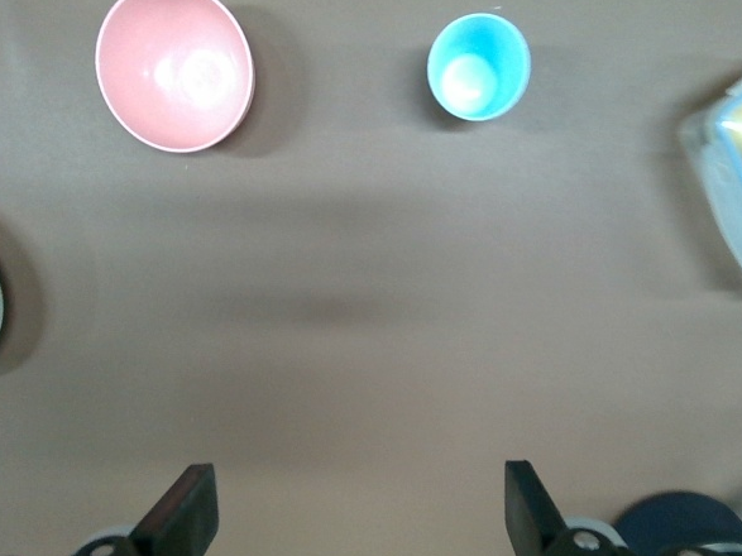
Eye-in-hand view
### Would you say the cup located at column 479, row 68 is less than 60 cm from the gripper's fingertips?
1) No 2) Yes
2

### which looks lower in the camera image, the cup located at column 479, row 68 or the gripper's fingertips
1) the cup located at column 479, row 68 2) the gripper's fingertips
2

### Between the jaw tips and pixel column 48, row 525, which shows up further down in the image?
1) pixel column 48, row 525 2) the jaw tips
1

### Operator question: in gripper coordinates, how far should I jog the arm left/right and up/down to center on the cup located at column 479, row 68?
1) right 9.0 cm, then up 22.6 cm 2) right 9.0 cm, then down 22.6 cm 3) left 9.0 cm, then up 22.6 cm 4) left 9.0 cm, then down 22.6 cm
1

